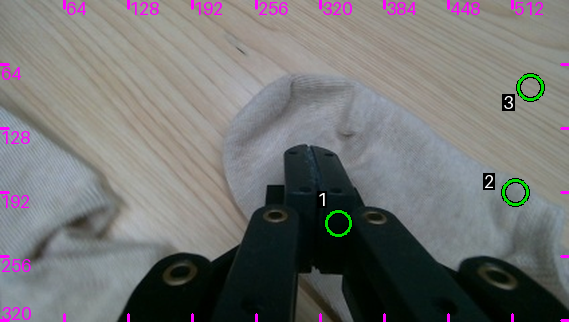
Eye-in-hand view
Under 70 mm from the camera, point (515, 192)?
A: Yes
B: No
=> B
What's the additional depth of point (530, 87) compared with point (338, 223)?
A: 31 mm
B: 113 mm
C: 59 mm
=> C
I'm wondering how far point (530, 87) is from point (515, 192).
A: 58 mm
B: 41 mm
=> A
